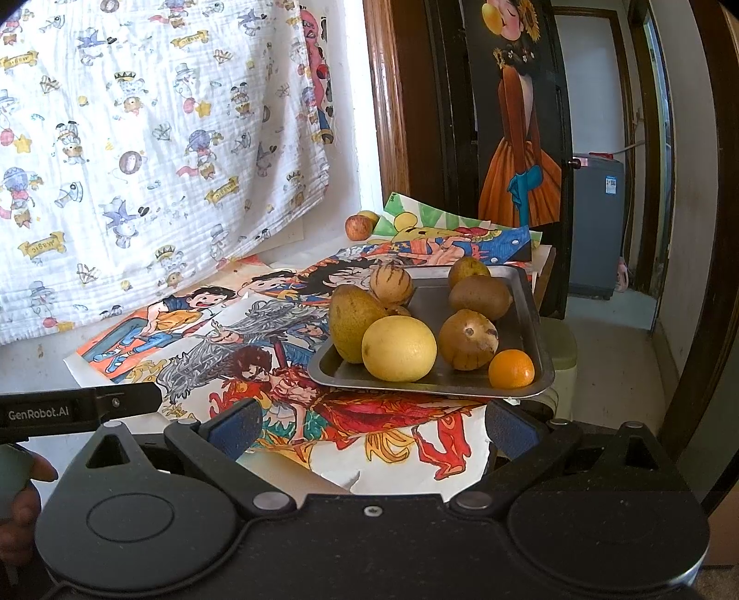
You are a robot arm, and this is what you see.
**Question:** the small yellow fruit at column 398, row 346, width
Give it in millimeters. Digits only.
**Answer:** 57

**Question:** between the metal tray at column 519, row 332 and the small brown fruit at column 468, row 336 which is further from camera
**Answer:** metal tray

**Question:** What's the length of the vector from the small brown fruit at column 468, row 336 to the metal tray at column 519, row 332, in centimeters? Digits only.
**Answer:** 9.2

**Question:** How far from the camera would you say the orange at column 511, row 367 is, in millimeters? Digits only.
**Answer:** 236

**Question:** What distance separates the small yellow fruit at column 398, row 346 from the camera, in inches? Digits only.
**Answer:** 10.0

